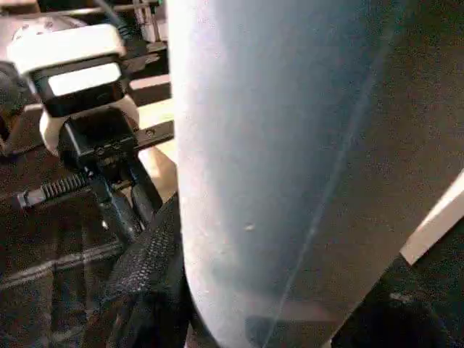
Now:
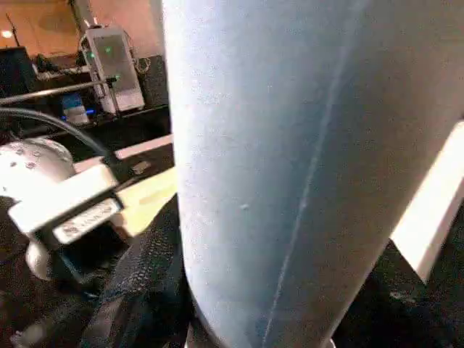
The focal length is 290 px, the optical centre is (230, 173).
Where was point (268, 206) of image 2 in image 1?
moved
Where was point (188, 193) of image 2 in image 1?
on the gripper
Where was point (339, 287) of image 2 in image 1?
on the gripper
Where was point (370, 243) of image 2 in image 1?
on the gripper
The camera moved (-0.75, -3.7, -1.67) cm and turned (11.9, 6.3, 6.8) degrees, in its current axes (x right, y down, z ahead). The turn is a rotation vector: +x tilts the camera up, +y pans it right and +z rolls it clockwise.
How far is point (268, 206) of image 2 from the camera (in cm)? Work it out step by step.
Same point in image 1: it moved, so can't triangulate
Estimated depth ≈ 4.8 cm
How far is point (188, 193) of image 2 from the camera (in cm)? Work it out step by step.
Same point in image 1: it moves with the camera, so can't triangulate
Estimated depth ≈ 5.7 cm
